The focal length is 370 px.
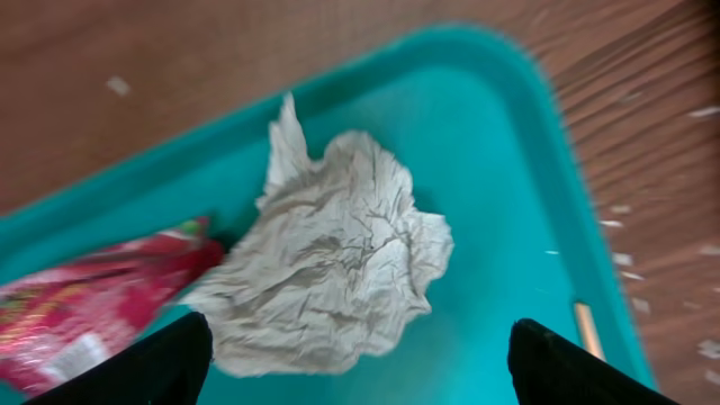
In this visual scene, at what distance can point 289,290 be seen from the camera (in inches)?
6.23

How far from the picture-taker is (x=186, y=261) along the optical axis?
16.4 centimetres

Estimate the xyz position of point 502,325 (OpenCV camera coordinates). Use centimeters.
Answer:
(7.3, 6.3, 19.0)

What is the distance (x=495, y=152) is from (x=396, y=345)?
0.111 metres

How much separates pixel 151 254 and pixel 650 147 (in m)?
0.246

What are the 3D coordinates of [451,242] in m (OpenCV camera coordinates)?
(0.044, 0.019, 0.180)

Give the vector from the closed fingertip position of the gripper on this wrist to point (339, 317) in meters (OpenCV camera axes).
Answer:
(-0.009, 0.019, 0.073)

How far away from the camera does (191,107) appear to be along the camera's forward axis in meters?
0.176

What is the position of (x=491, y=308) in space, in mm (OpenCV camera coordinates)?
(67, 54, 189)

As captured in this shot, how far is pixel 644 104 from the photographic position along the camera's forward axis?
17.9 centimetres

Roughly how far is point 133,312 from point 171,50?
12.3 centimetres

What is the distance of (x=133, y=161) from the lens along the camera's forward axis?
0.535ft

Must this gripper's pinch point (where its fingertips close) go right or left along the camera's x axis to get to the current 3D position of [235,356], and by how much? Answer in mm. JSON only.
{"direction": "left", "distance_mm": 55}

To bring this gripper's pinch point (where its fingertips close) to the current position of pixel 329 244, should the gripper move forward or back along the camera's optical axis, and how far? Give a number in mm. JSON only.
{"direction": "forward", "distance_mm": 60}

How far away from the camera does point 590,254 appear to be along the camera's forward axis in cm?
17.7

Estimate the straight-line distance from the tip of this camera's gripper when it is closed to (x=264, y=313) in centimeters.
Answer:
7.8

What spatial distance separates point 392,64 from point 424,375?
157 mm

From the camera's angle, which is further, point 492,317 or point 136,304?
point 492,317

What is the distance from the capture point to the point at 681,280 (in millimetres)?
190

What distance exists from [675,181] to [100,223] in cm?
28.8

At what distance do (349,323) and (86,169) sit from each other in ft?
0.490

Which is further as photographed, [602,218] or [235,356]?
[602,218]

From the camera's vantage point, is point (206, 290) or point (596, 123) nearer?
point (206, 290)

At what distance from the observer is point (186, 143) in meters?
0.163

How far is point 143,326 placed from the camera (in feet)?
0.545
